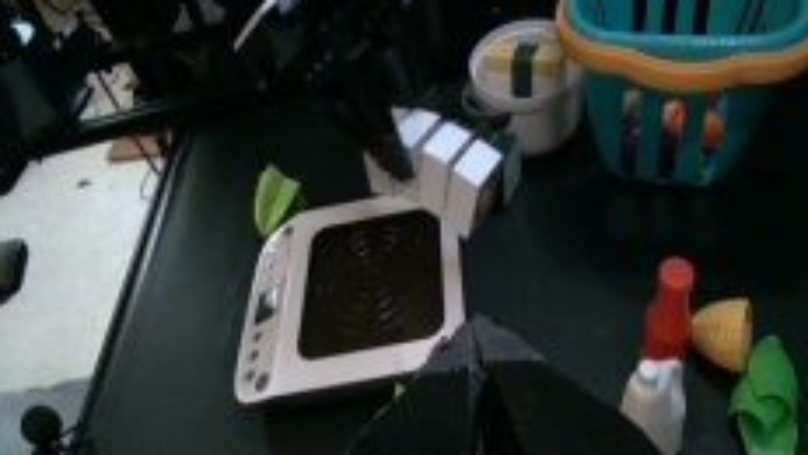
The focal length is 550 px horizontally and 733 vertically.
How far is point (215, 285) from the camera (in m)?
0.480
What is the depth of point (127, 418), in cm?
40.4
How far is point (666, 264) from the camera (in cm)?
33.6
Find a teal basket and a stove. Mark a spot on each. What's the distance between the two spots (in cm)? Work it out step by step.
Teal basket: at (708, 15), depth ≈ 55.5 cm
Stove: at (355, 295), depth ≈ 40.2 cm
Difference across the image ≈ 39.3 cm
Depth difference = 55.5 − 40.2 = 15.3 cm
Distance = √(difference across the image² + depth difference²) = √(39.3² + 15.3²) = 42.2 cm
